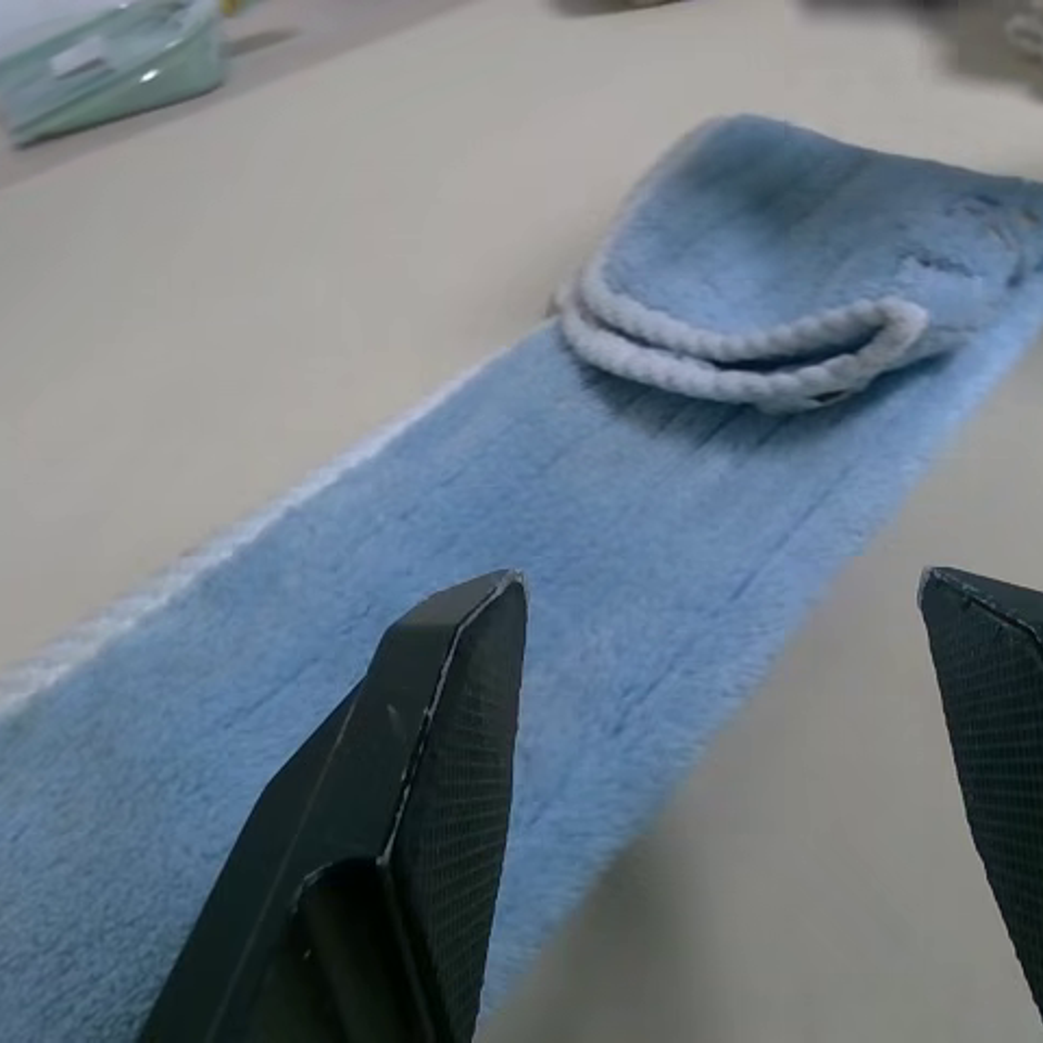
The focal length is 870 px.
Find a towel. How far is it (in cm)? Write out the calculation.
Pixel: (846, 266)
Endpoints: (614, 230), (993, 320)
Size in the image = √((993 - 614)² + (320 - 230)²) = 390 px
Physical size ≈ 10.4 cm
Depth = focal length · physical size / size in the image = 870 · 10.4 / 390 = 23.2 cm
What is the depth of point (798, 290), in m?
0.221
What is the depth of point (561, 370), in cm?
22.2
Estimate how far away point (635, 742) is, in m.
0.144
